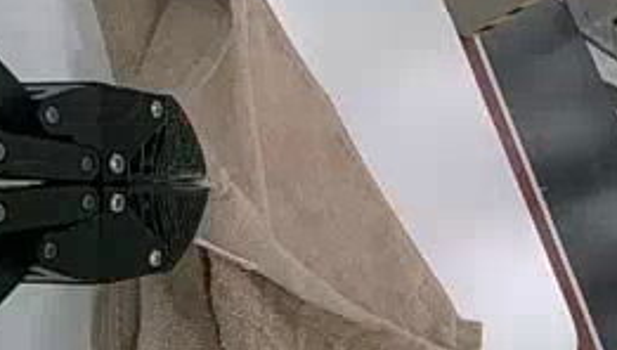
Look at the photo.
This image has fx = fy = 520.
Need the closer of the spot at pixel (x=53, y=65) and the spot at pixel (x=450, y=88) to the camera.
Should be the spot at pixel (x=53, y=65).
From where this photo was taken, how far away is the towel located at (x=308, y=159)? In cm, please. No need to be exact.
About 36cm from the camera.
Which of the spot at pixel (x=429, y=36) and the spot at pixel (x=377, y=346) is the camera farther from?
The more distant is the spot at pixel (x=429, y=36).
Does the spot at pixel (x=386, y=190) appear deeper in the image than the spot at pixel (x=440, y=166)? (yes/no)
no
